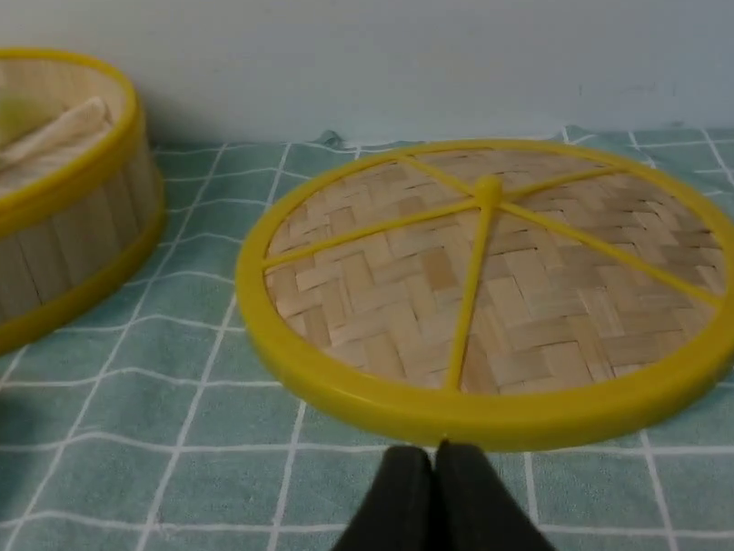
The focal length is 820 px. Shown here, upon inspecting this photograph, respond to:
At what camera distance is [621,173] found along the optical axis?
0.46 metres

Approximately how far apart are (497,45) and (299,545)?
0.36 meters

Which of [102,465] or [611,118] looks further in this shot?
[611,118]

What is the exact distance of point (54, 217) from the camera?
39.6cm

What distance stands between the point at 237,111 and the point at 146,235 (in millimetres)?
152

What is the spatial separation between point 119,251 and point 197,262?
0.133 ft

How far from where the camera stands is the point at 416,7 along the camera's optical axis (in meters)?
0.53

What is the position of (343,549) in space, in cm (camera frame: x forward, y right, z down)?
(8.6, -0.2, 2.9)

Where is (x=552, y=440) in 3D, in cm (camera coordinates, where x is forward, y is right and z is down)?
(32.0, 7.3, 6.5)

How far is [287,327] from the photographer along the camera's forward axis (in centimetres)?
37.2

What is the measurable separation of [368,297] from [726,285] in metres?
0.16

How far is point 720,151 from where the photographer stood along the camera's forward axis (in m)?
0.52

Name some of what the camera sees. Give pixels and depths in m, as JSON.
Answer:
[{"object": "lid", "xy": [496, 288], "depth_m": 0.367}]

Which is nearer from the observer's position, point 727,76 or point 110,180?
point 110,180

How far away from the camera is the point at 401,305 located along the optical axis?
0.37m

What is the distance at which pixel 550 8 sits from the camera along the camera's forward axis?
20.50 inches

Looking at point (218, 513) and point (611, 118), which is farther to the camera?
point (611, 118)

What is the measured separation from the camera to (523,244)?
388 millimetres
